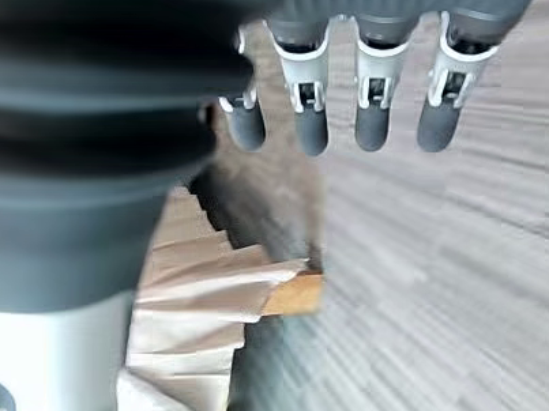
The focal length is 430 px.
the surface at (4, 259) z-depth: 6.8 cm.
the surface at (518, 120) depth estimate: 65.9 cm.
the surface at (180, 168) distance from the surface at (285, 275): 108.4 cm.
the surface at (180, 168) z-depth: 7.3 cm.
